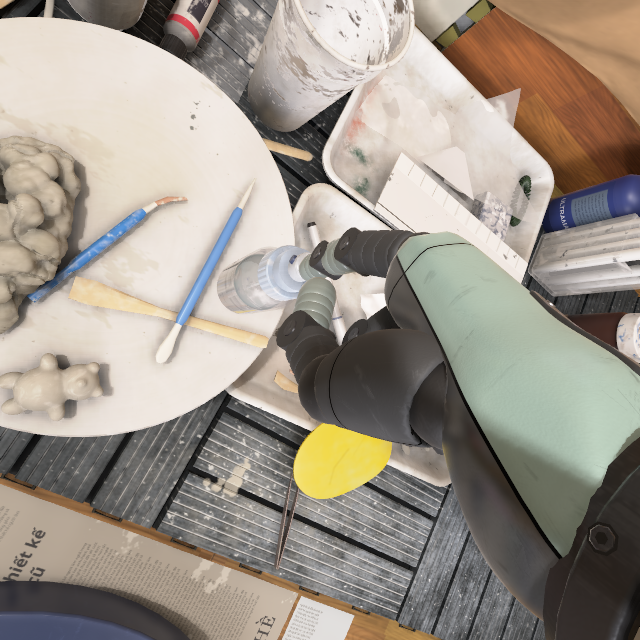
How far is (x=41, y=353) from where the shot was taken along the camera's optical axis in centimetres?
27.9

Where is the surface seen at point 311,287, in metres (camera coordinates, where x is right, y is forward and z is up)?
(-0.003, 0.175, 0.013)

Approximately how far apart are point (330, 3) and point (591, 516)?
426 mm

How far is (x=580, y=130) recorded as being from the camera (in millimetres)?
571

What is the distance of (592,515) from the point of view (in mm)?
62

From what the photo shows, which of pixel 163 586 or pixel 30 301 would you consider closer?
pixel 30 301

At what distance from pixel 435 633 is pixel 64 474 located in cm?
45.1

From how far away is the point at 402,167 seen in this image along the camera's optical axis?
476 mm

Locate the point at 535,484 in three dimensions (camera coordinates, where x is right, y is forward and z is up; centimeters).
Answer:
(3.4, 6.9, -2.6)

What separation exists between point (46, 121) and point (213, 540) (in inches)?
14.25

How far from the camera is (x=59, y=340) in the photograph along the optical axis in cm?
28.4

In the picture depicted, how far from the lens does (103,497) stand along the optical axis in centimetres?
35.8

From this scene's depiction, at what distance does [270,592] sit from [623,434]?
46.6 centimetres

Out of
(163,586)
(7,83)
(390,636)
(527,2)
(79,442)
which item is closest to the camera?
(7,83)

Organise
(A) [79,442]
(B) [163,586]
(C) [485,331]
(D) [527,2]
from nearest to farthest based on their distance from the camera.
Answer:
(C) [485,331], (A) [79,442], (B) [163,586], (D) [527,2]

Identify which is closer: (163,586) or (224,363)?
(224,363)

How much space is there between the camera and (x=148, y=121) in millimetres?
313

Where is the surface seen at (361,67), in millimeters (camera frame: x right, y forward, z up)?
(29, 305, 178)

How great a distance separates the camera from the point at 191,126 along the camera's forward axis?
327 millimetres

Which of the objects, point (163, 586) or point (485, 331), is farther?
point (163, 586)

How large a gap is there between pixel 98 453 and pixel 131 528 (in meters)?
0.08

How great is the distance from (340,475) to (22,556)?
278 millimetres

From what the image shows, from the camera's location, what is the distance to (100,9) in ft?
1.12
